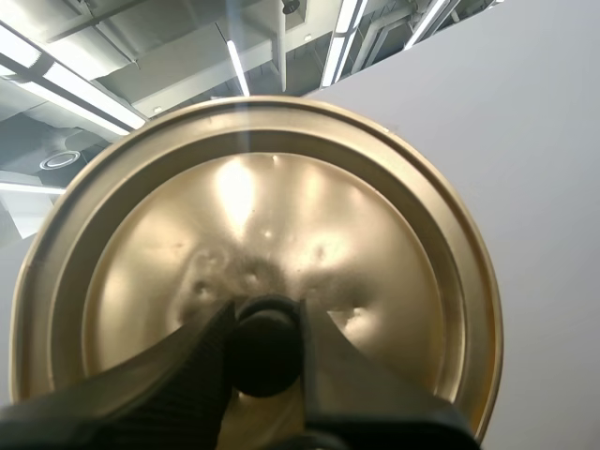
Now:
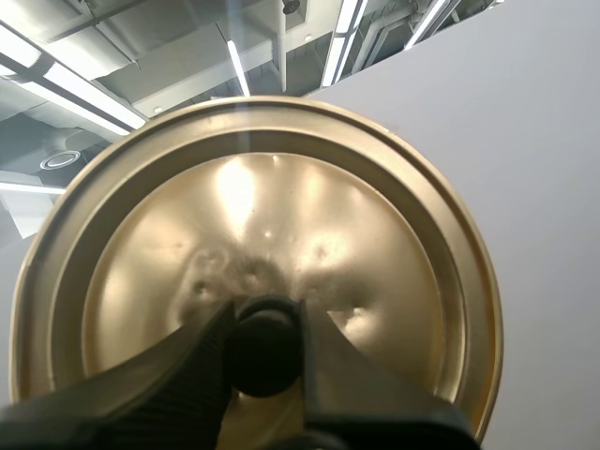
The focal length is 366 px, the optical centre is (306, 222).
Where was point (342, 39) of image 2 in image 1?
[342, 39]
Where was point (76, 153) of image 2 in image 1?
[76, 153]
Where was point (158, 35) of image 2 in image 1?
[158, 35]
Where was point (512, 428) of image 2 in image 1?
[513, 429]
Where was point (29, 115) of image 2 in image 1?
[29, 115]
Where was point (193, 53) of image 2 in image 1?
[193, 53]
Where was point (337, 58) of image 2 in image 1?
[336, 58]
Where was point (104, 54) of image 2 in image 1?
[104, 54]
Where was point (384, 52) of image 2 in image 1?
[384, 51]
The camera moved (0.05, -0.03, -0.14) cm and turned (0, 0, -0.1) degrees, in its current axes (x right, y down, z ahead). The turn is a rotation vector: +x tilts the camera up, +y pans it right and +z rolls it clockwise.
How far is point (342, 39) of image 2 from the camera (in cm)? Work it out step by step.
Match in image 1: (342, 39)
Lens distortion: small
Without the rotation = (342, 39) rotated by (0, 0, 0.1) degrees = (342, 39)
Disparity in x = 342 - 342 = 0 px, too small to triangulate
Estimated depth ≈ 227.9 cm
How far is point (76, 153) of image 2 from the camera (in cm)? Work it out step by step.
Match in image 1: (76, 153)
Lens distortion: small
Without the rotation = (76, 153) rotated by (0, 0, 0.1) degrees = (76, 153)
Disparity in x = 76 - 76 = 0 px, too small to triangulate
Estimated depth ≈ 259.0 cm
